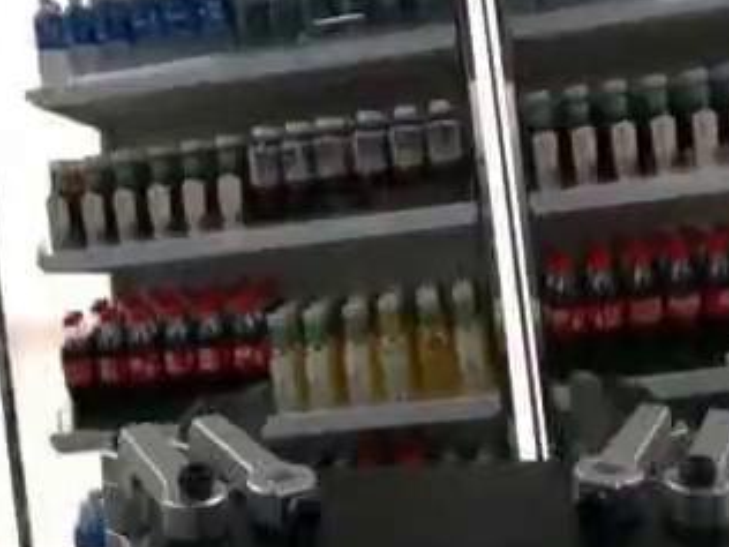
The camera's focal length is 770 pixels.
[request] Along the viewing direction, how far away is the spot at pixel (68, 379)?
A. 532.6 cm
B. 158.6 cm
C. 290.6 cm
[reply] B
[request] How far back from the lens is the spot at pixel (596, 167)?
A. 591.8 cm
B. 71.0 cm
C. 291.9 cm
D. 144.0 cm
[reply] D
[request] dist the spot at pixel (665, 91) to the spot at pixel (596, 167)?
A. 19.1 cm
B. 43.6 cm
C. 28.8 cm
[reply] A
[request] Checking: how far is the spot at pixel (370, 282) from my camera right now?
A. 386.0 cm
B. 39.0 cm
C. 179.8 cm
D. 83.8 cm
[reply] C
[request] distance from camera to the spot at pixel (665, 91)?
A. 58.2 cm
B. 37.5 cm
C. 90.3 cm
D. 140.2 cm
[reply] D
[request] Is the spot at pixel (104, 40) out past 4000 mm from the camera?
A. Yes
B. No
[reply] B
